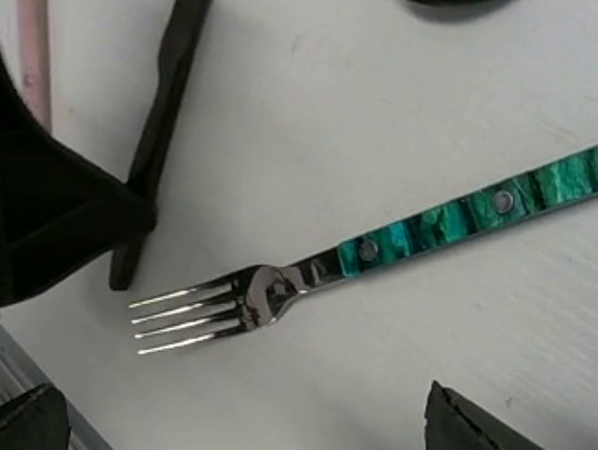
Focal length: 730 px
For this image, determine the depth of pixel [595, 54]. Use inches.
About 8.0 inches
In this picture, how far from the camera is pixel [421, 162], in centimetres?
About 23.6 centimetres
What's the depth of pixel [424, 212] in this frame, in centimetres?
About 22.3 centimetres
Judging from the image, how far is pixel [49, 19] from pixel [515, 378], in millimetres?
About 290 millimetres
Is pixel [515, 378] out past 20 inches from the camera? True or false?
False
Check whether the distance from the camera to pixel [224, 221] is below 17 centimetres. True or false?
False
